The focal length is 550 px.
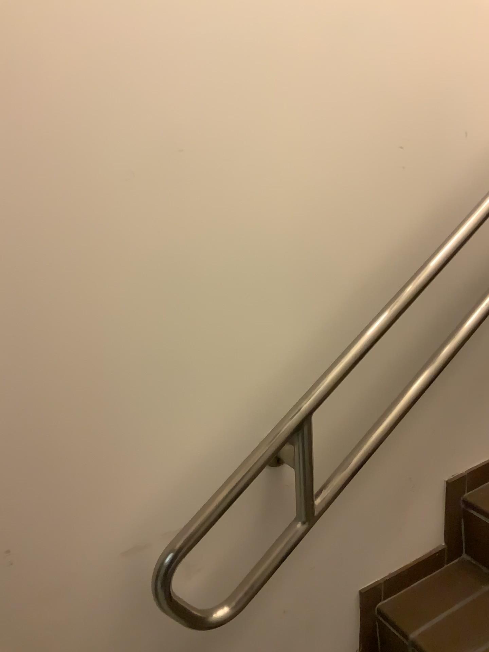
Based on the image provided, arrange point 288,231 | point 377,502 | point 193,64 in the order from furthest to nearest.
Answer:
point 377,502 → point 288,231 → point 193,64

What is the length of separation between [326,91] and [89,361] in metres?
0.59

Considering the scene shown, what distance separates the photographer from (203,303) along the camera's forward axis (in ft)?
2.91

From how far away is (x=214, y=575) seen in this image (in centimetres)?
102

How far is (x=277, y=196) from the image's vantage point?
918mm

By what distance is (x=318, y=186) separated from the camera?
955 millimetres

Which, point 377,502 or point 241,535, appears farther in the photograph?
point 377,502

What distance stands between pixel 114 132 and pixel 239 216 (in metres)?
0.23

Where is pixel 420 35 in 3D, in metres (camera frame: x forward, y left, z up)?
(1.00, -0.32, 0.52)

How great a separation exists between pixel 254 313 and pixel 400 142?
43 cm

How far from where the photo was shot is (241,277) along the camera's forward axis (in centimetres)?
92

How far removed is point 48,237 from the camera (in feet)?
2.44

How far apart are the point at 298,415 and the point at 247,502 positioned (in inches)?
8.7

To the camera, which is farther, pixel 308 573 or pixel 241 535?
pixel 308 573

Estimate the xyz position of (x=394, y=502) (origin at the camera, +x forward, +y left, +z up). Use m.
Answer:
(1.23, -0.34, -0.41)

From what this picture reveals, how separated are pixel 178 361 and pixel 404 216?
537 mm

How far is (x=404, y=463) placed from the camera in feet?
4.03

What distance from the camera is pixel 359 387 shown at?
1.10 meters

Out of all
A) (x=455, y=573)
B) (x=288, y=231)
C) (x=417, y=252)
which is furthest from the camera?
(x=455, y=573)

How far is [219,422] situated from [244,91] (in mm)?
547

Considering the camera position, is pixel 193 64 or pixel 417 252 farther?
pixel 417 252

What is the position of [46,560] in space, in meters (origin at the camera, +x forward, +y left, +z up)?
(0.84, 0.30, -0.37)

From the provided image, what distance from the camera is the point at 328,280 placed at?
3.31 feet
